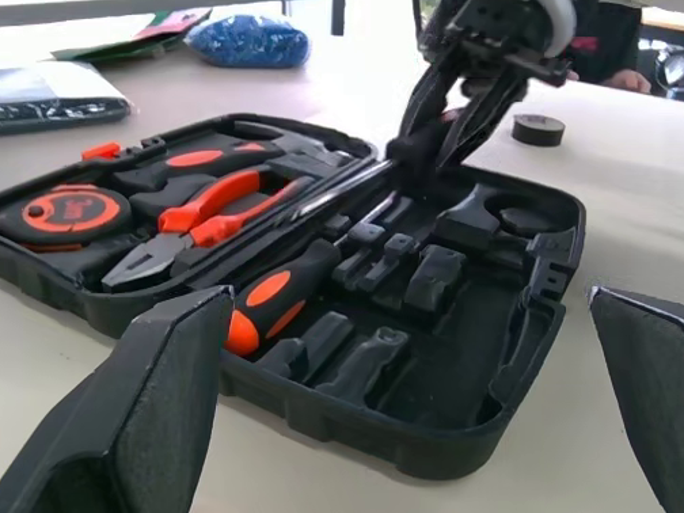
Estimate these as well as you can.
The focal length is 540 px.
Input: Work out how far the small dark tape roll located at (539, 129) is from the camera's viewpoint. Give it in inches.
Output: approximately 20.1 in
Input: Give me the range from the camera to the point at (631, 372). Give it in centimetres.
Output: approximately 8.5 cm
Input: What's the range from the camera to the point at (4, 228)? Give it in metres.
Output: approximately 0.267 m
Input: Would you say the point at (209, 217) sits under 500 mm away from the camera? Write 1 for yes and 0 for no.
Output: 1
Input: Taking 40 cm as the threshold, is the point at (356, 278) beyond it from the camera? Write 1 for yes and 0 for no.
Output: 0
